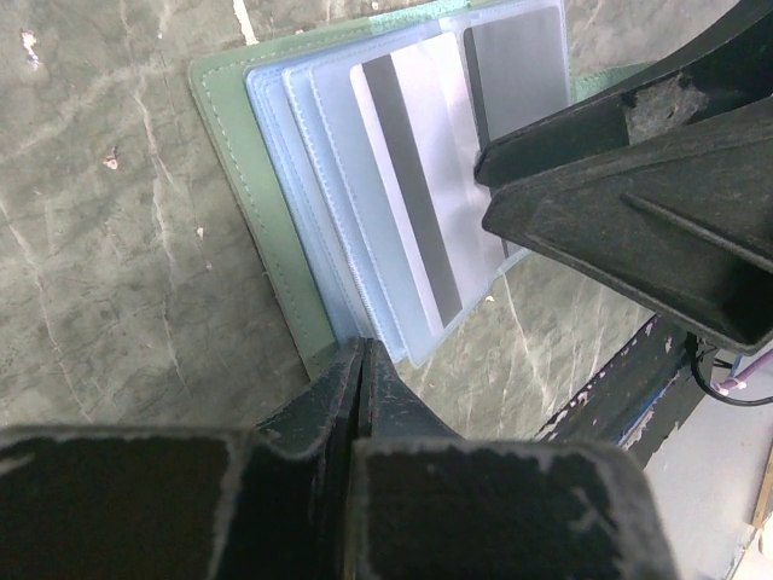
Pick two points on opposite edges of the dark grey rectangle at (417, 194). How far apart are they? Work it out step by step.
Real size ~ 8.7 cm
Edges: (376, 60), (455, 316)
Apparent size = sqrt((455 - 376)**2 + (316 - 60)**2) = 268 px
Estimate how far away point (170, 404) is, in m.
0.127
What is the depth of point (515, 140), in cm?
15.6
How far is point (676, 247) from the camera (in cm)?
12.6
